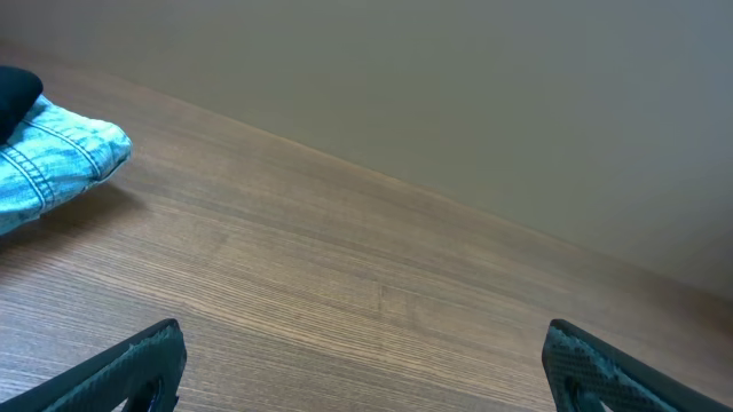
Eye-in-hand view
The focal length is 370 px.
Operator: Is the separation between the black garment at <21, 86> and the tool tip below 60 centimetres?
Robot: Yes.
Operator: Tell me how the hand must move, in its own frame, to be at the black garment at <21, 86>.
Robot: Left: 26.4 centimetres / up: 3.1 centimetres / forward: 22.2 centimetres.
